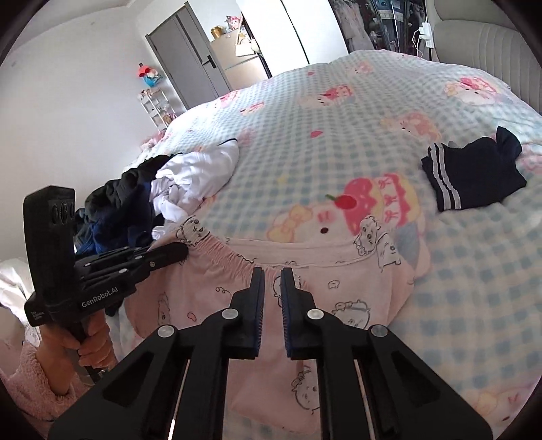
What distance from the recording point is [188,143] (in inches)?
32.86

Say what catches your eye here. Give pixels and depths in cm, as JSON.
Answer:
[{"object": "pants", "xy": [339, 281], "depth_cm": 19.0}]

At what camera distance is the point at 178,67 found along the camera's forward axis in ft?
7.058

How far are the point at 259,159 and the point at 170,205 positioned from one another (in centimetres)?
22.7

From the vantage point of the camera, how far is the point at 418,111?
0.368 meters

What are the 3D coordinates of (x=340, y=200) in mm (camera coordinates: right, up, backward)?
(103, 30, -287)

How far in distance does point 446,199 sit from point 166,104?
3.050 metres

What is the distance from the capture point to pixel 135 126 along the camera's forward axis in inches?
79.71

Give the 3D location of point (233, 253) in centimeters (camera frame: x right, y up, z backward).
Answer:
(-3.3, -2.9, -18.8)

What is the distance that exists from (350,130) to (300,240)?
1.028 ft

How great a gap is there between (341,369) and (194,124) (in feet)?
3.998

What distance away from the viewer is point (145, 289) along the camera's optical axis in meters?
0.166

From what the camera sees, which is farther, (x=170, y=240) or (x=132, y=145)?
(x=132, y=145)

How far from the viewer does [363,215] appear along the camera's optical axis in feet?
0.839

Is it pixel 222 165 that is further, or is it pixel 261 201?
pixel 222 165

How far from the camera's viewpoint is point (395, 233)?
0.206 meters

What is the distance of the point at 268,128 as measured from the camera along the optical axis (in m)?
0.594

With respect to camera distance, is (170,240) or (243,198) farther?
(243,198)
